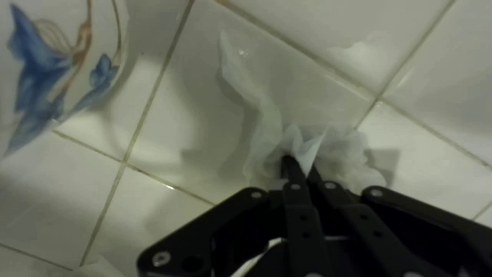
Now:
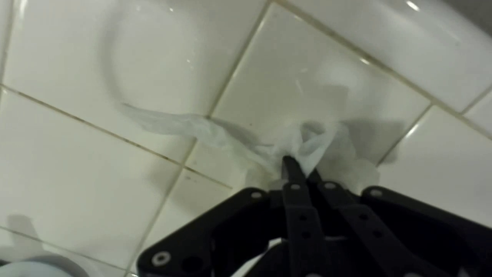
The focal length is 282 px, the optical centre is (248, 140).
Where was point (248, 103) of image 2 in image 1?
out of view
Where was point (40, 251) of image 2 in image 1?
out of view
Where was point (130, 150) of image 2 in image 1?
out of view
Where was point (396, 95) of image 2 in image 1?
out of view
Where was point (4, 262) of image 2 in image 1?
out of view
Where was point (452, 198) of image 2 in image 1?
out of view
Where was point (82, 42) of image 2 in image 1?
out of view
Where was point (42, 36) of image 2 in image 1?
out of view
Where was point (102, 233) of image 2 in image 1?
out of view
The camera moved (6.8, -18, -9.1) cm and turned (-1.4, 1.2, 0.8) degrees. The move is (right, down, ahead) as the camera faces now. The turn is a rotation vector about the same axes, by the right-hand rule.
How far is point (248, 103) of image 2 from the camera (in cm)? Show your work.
Same point in image 1: out of view, so can't triangulate
Estimated depth ≈ 16.5 cm
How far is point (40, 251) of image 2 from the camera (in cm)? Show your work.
Same point in image 1: out of view, so can't triangulate
Estimated depth ≈ 21.7 cm
